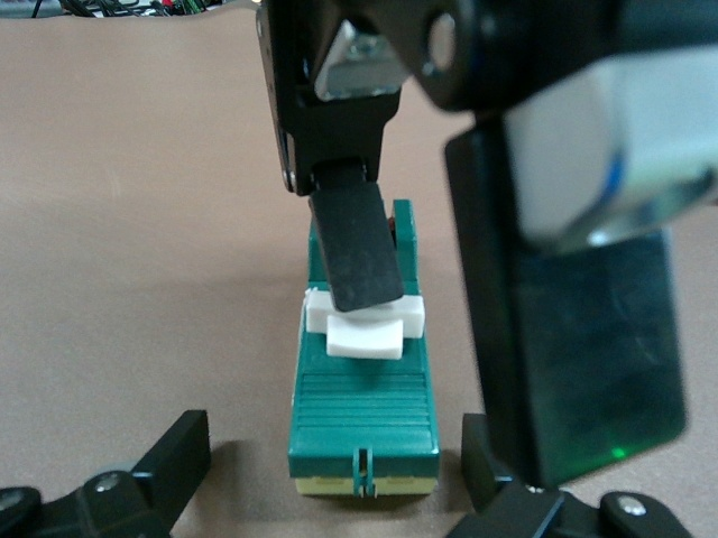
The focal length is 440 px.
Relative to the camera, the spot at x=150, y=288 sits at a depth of 204 millimeters.
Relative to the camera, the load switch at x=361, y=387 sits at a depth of 132 millimeters.
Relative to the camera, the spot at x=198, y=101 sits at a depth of 371 millimeters.
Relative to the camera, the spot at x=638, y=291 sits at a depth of 64 millimeters.
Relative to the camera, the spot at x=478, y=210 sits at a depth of 61 millimeters.
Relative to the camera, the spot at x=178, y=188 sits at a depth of 268 millimeters.
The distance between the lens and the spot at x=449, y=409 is 158 millimeters.
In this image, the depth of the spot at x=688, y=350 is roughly 178 millimeters.
